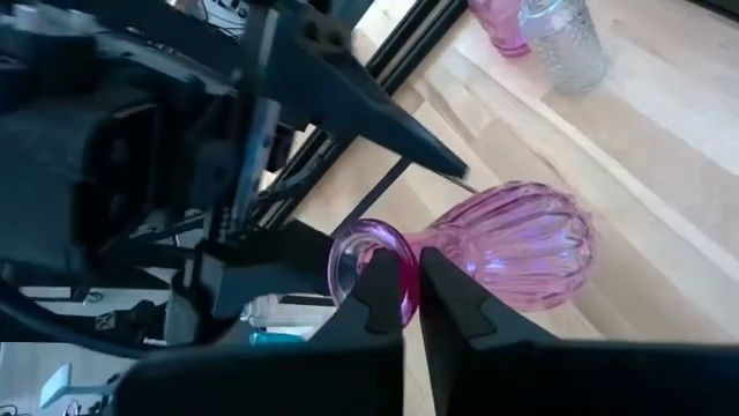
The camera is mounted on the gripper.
Point [204, 184] or point [437, 78]: which one is nearer the camera? point [204, 184]
Point [357, 311] or point [594, 113]: which one is nearer the camera? point [357, 311]
Point [625, 322] or point [437, 19]: which one is nearer the camera? point [625, 322]
Distance between point [523, 123] and point [357, 311] please
Use centimetres. Round it. Leave out the unit. 43
Along the viewing direction, how far away is point [523, 123] (centimetres)? Round it. Leave out the unit. 44
